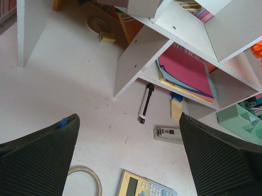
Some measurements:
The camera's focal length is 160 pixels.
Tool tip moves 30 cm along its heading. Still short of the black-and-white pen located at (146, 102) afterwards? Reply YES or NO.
NO.

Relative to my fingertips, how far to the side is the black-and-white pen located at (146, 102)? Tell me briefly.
It's 5.1 cm right.

